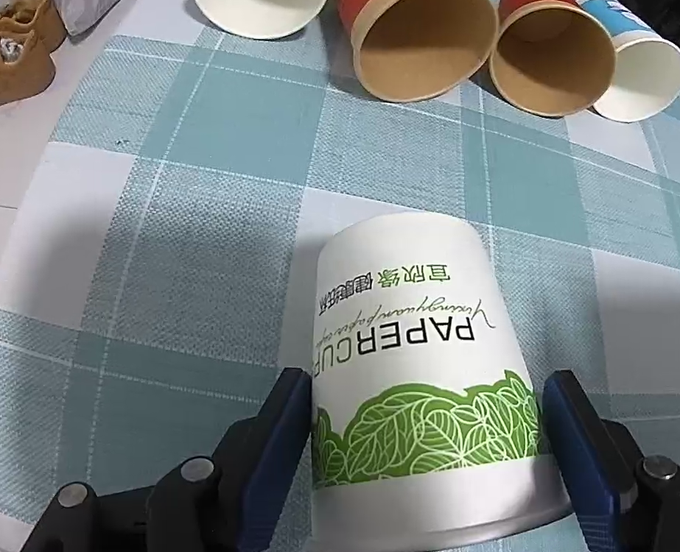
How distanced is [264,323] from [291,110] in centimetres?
9.8

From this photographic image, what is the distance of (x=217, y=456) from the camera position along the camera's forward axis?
3.35 inches

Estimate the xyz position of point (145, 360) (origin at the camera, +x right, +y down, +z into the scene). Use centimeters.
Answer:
(-6.7, 2.8, 14.3)

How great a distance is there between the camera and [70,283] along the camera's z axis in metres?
0.146

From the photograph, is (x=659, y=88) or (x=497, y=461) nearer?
(x=497, y=461)

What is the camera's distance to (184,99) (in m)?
0.186

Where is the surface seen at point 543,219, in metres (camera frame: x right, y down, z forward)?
(0.096, -0.027, 0.200)

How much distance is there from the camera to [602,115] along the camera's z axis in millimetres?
247

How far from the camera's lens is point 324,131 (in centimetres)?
19.5

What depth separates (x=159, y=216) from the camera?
6.43 inches

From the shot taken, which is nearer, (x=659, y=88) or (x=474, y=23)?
(x=474, y=23)

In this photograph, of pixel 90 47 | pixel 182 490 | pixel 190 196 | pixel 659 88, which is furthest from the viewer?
pixel 90 47

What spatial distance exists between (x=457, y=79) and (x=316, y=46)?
7.5cm

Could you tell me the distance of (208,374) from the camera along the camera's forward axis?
0.146 meters

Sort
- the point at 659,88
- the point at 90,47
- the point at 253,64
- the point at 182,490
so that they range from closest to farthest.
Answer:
the point at 182,490
the point at 253,64
the point at 659,88
the point at 90,47

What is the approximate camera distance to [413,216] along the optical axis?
11.7 cm

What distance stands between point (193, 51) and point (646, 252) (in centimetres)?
26.1

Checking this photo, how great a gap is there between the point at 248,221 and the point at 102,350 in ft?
0.238

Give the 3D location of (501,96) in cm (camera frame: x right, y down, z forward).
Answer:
(8.8, -10.2, 23.1)

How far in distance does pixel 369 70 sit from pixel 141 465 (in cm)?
19.3

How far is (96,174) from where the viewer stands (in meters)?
0.164

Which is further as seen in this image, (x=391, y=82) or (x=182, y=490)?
(x=391, y=82)

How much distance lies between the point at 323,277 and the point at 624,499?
8.9cm
